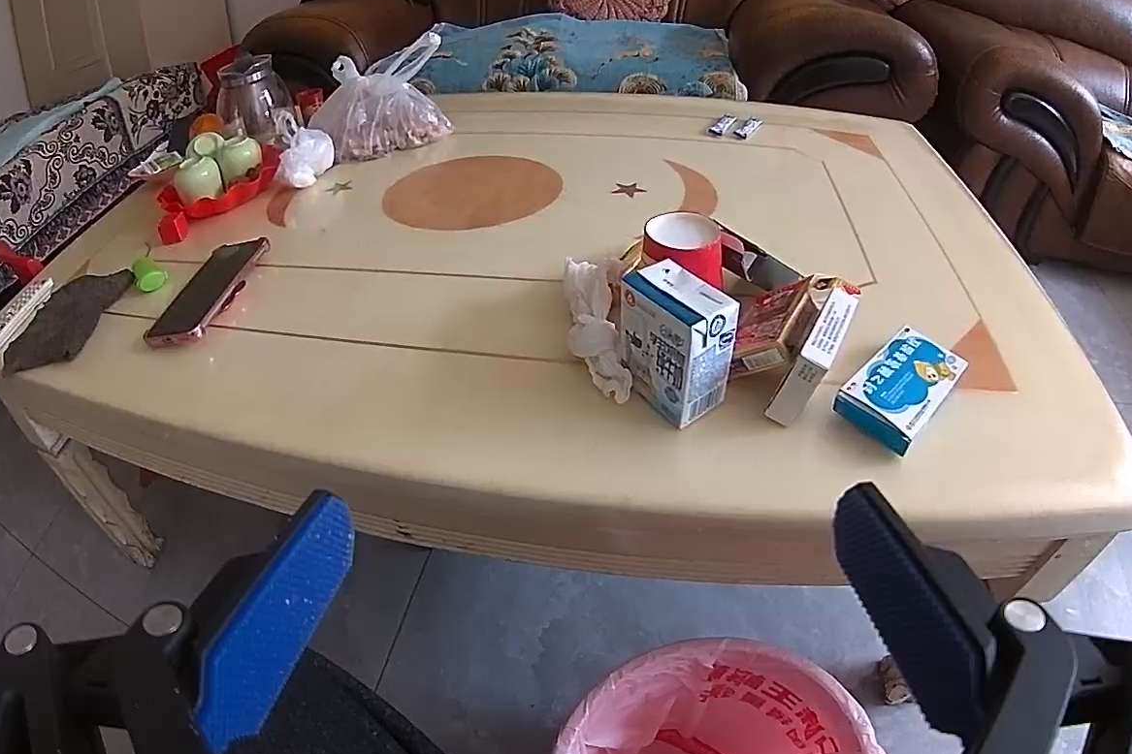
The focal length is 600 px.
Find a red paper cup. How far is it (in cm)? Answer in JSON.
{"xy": [674, 236], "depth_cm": 39.9}
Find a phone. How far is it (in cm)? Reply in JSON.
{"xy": [210, 289], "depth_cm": 48.6}
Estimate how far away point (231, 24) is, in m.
2.204
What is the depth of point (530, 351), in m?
0.439
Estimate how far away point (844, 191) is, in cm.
65.7
